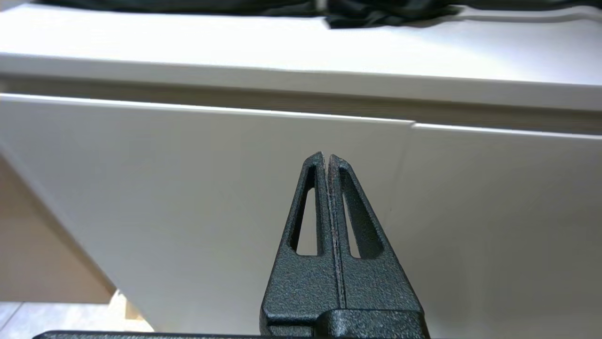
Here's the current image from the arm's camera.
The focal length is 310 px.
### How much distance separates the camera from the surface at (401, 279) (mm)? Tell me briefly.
The surface at (401, 279) appears at a camera distance of 73 millimetres.

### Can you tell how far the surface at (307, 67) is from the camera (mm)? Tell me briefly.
From the viewpoint of this photo, the surface at (307, 67) is 292 millimetres away.

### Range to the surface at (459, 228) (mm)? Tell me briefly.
Seen from the camera, the surface at (459, 228) lies at a depth of 412 millimetres.

